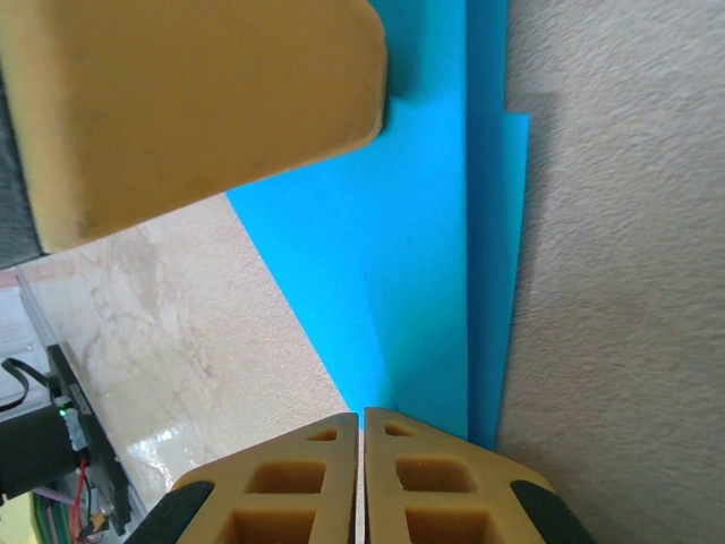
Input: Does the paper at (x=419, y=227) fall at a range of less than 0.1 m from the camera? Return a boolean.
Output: true
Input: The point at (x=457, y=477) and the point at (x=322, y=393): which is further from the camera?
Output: the point at (x=322, y=393)
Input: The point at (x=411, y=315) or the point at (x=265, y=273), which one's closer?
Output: the point at (x=411, y=315)
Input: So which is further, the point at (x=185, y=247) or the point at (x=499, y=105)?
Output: the point at (x=185, y=247)
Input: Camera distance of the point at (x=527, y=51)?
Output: 0.061 m
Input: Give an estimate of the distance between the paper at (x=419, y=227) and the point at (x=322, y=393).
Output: 0.063 m
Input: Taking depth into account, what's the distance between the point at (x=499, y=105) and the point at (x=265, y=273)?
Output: 0.081 m
